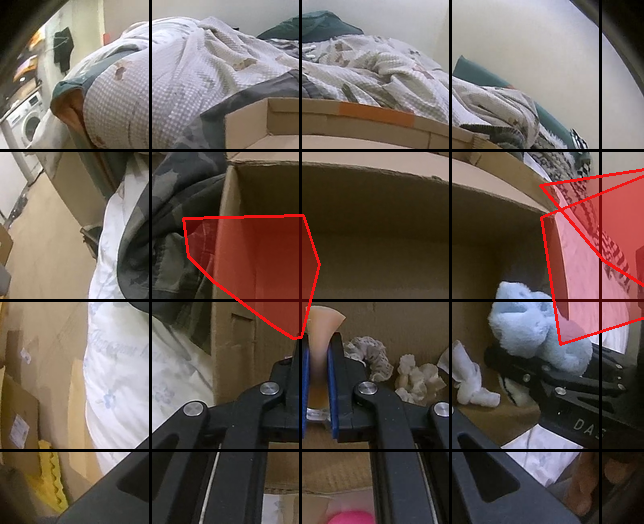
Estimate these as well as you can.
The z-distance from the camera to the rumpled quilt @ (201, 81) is 26.8 centimetres.
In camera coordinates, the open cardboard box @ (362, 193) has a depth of 15.7 centimetres.
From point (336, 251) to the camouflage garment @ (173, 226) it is 15.7 centimetres.
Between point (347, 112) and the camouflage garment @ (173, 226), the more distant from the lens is point (347, 112).
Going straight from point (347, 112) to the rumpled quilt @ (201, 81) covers 24.3 centimetres.
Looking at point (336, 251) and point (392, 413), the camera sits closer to point (392, 413).
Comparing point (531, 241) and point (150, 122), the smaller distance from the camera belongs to point (531, 241).
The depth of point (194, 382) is 18.6 centimetres.
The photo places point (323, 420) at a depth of 17.8 centimetres.
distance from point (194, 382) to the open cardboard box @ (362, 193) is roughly 20.6 centimetres
